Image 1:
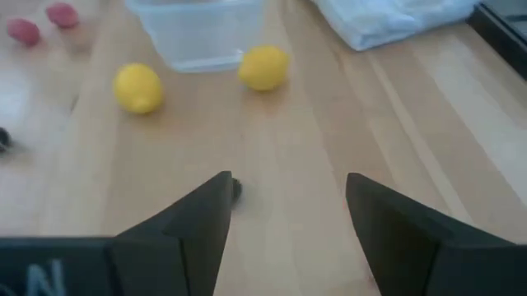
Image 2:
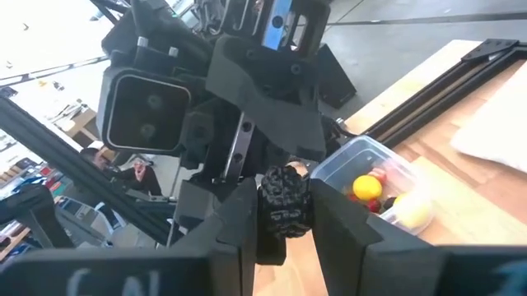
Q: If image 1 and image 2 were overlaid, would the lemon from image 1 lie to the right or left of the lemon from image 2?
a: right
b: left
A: b
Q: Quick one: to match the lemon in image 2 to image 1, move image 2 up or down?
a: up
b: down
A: a
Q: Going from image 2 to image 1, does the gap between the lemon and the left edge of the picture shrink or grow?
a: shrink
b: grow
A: a
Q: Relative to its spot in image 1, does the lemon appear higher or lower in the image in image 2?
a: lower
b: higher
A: a
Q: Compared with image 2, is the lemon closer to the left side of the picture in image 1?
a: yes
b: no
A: a
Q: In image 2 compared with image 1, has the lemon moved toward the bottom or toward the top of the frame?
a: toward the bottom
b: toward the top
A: a
